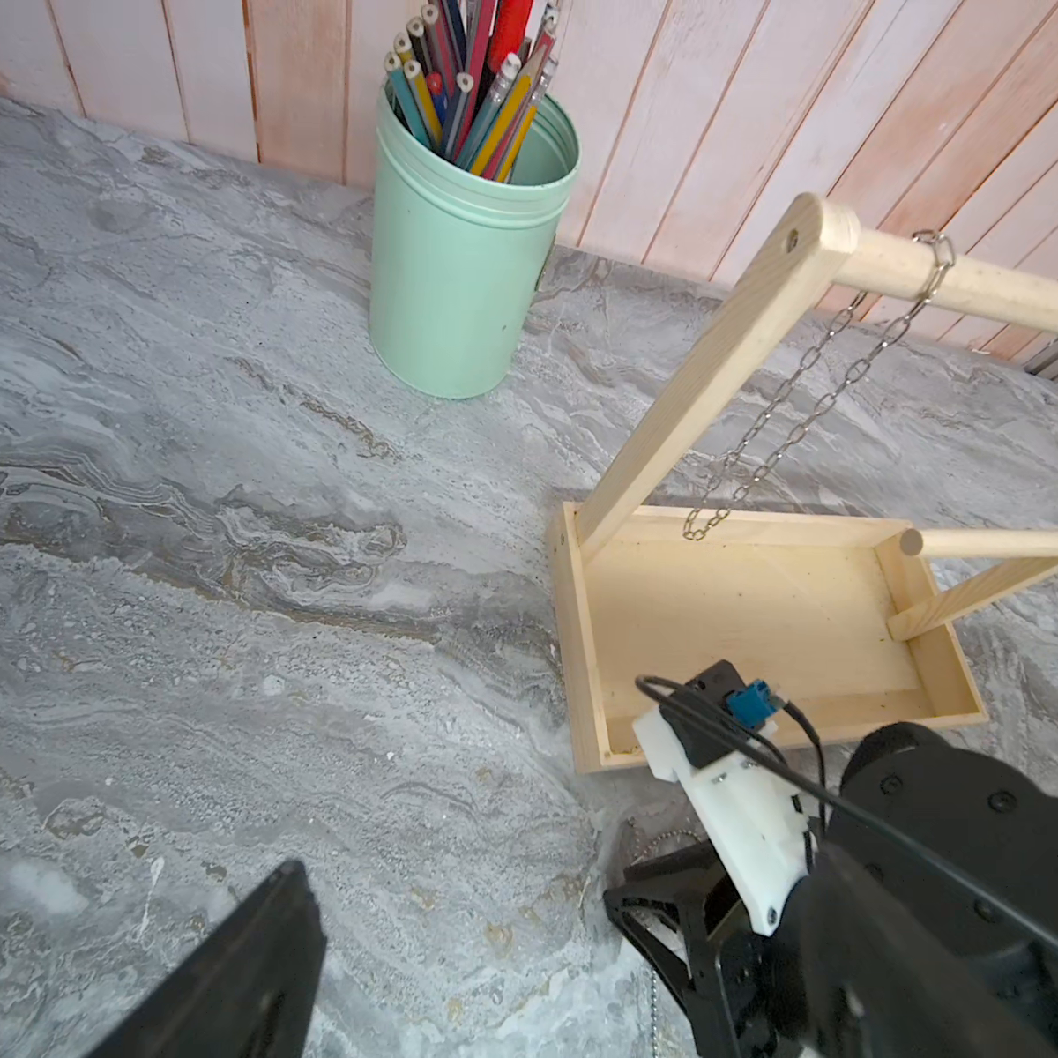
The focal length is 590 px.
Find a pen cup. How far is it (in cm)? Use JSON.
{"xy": [465, 233], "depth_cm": 31.1}
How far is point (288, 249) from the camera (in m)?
0.429
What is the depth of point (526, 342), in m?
0.464
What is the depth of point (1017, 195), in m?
0.551
